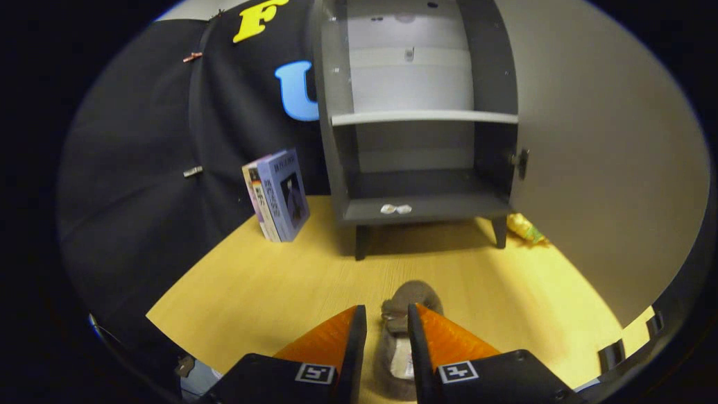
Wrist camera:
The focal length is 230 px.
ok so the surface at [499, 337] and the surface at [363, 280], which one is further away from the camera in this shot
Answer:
In this photo, of the surface at [499, 337] and the surface at [363, 280], the more distant one is the surface at [363, 280].
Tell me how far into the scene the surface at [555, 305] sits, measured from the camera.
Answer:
In this image, the depth of the surface at [555, 305] is roughly 24.8 centimeters.
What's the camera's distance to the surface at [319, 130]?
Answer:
The surface at [319, 130] sits 80.9 centimeters from the camera.
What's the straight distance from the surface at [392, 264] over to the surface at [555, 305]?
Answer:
A straight line from the surface at [392, 264] to the surface at [555, 305] would be 35.0 centimeters long.
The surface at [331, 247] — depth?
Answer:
The surface at [331, 247] is at a depth of 54.8 centimeters.
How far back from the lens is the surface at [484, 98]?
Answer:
The image puts the surface at [484, 98] at a depth of 46.1 centimeters.
